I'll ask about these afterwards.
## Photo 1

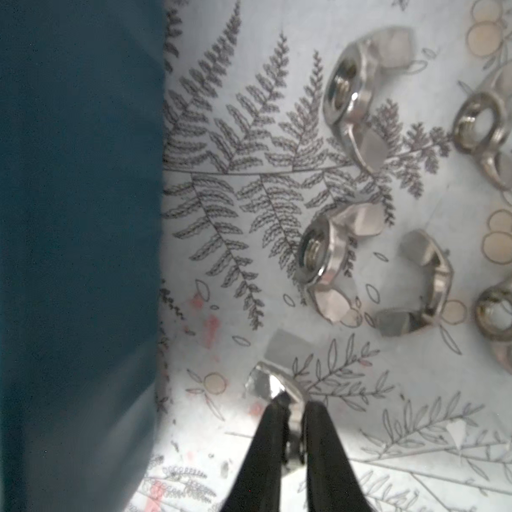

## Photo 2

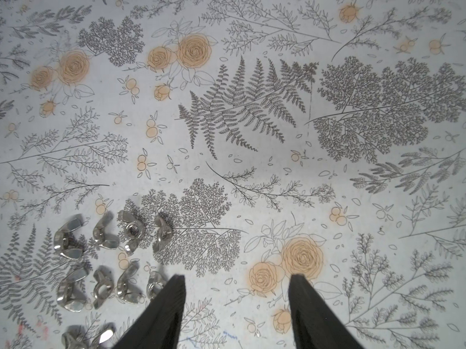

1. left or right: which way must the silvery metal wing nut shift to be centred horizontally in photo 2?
right
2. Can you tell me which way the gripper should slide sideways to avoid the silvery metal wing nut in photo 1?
left
